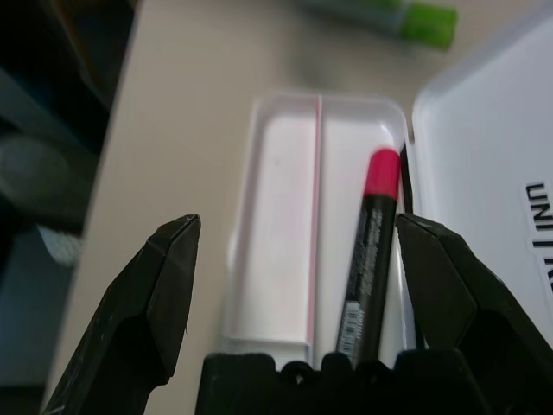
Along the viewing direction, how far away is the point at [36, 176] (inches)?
13.0

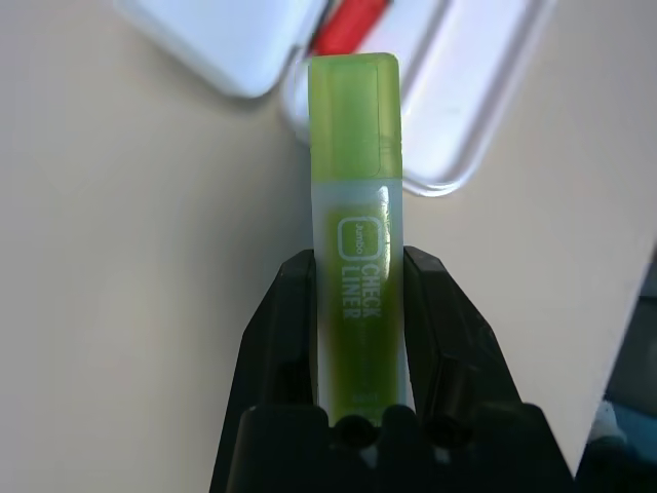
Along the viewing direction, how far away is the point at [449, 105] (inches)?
7.1

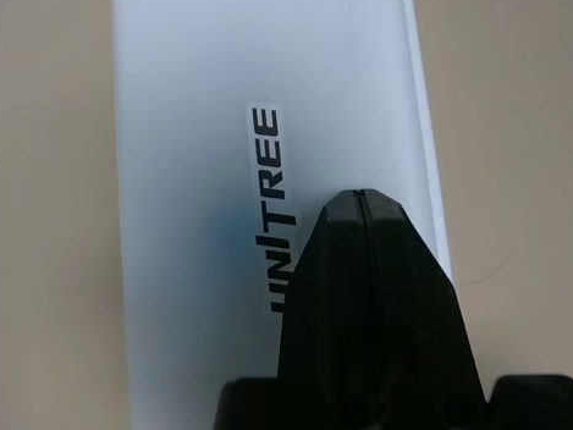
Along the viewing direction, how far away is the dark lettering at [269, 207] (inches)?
4.8

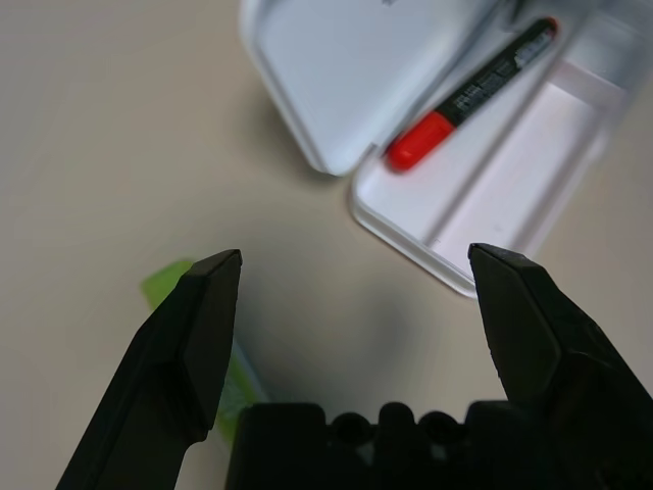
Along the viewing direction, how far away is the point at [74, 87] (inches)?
8.4

